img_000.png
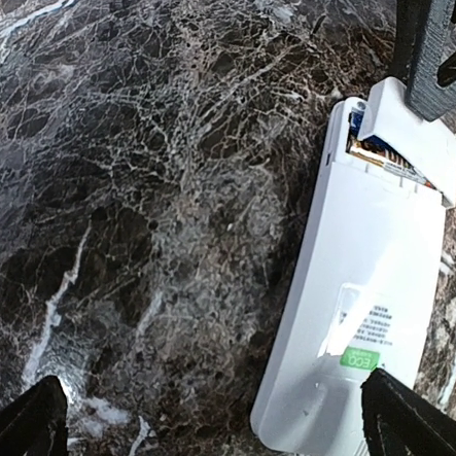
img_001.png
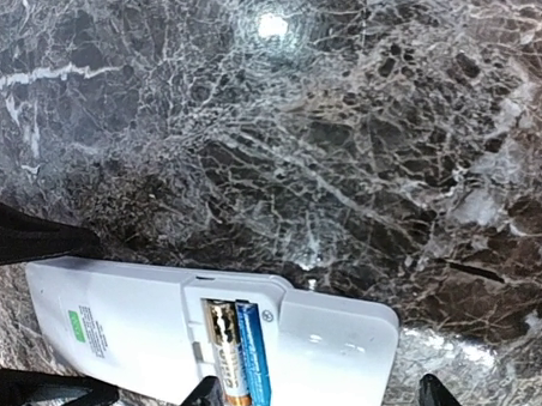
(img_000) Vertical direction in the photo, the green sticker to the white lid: up.
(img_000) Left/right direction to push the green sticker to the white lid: right.
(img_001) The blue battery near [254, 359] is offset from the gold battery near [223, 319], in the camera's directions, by 0.4 inches to the right, 0.6 inches down and 0.0 inches forward.
